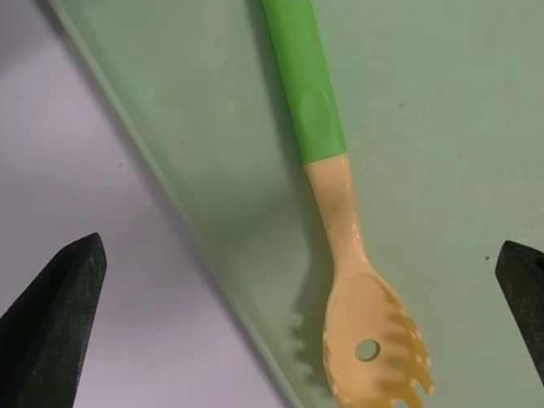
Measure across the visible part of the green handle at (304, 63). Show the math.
Actual size ≈ 1.4 cm
Opposite edges: (280, 70), (325, 58)
Size in pixels = √((325 − 280)² + (70 − 58)²) = 47 px
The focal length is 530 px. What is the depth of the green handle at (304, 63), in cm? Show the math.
Distance = focal length × actual size ÷ size in pixels = 530 × 1.4 ÷ 47 = 15.8 cm
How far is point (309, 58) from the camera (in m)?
0.157
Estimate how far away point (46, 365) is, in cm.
8.7
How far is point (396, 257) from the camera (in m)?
0.191
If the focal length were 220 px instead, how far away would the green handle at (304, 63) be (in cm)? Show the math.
Distance = focal length × actual size ÷ size in pixels = 220 × 1.4 ÷ 47 = 6.6 cm
